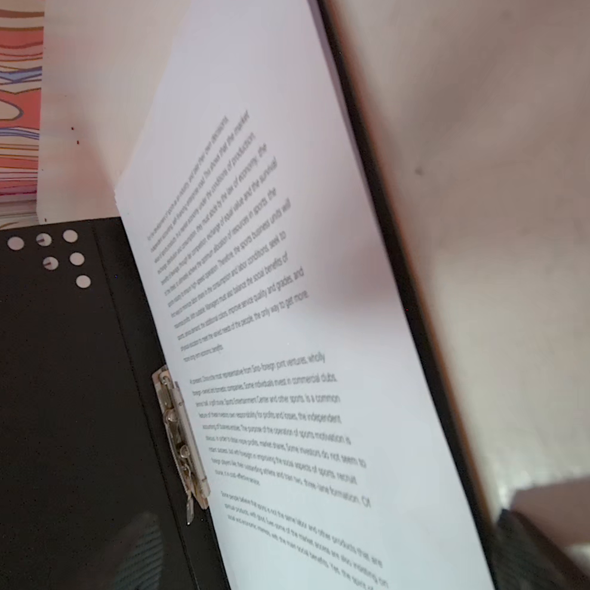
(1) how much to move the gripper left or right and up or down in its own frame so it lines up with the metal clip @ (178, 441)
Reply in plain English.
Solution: Aligning the claw with the metal clip @ (178, 441) in the gripper's own frame takes 3.5 inches left and 3.9 inches down.
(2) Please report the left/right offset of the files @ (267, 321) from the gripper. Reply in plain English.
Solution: For the fingers to line up with the files @ (267, 321), the hand should shift 0.8 inches left.
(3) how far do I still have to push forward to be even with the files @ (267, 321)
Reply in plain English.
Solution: Depth-wise, along the approach, the files @ (267, 321) lie in front of the fingers by 3.0 inches.
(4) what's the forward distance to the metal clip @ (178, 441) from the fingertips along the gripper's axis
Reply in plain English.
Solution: The approach-axis offset between the TCP and the metal clip @ (178, 441) is 5.2 inches.
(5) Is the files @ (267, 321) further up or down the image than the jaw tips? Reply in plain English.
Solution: The files @ (267, 321) is further up in the image.
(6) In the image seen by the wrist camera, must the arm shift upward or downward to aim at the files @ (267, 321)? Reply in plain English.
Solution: In this camera frame, the fingers aim at the files @ (267, 321) once they move up.
